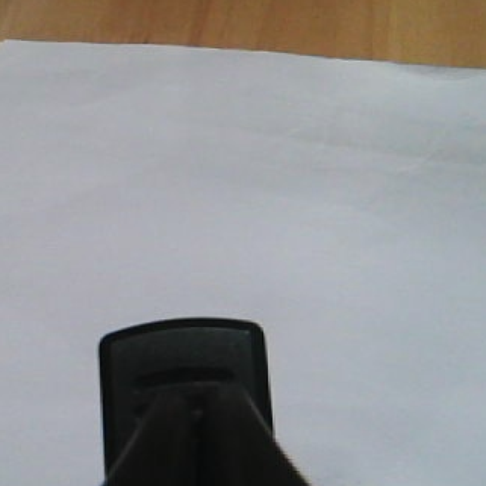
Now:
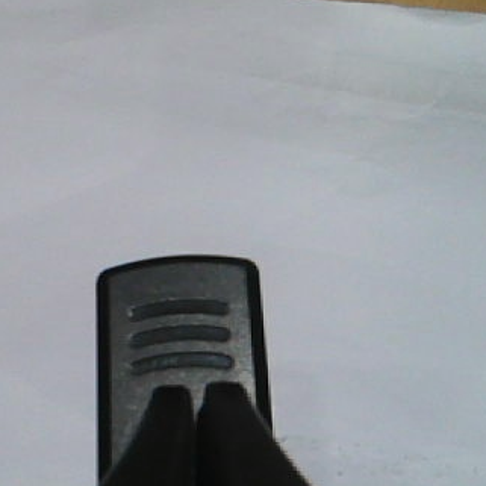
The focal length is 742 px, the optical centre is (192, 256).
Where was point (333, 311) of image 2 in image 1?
[336, 355]
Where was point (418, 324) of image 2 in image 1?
[415, 367]
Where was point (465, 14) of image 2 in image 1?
[457, 68]
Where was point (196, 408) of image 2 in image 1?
on the gripper
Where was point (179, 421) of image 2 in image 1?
on the gripper
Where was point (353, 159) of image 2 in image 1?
[353, 210]
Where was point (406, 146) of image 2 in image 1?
[402, 196]
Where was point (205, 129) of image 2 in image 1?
[215, 182]
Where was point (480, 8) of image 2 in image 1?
[472, 62]
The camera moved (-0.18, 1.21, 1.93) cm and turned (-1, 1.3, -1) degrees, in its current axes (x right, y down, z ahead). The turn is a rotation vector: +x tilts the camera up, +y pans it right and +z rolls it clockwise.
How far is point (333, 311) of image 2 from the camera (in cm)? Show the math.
Match in image 1: (336, 355)
Lens distortion: small
Without the rotation = (336, 355) rotated by (1, -1.3, 1) degrees = (317, 344)
Parallax in y = 344 - 311 = 33 px
Pixels from centre = 344 - 256 = 88 px
Depth = (focal length × move down - pixels from centre × move ahead) / parallax = (742 × 1.21 - 88 × 1.93) / 33 = (897.82 - 169.84) / 33 = 727.98 / 33 = 22.1 cm
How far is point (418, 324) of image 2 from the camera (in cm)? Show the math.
Match in image 1: (415, 367)
Lens distortion: small
Without the rotation = (415, 367) rotated by (1, -1.3, 1) degrees = (394, 357)
Parallax in y = 357 - 324 = 33 px
Pixels from centre = 357 - 256 = 101 px
Depth = (focal length × move down - pixels from centre × move ahead) / parallax = (742 × 1.21 - 101 × 1.93) / 33 = (897.82 - 194.93) / 33 = 702.89 / 33 = 21.3 cm
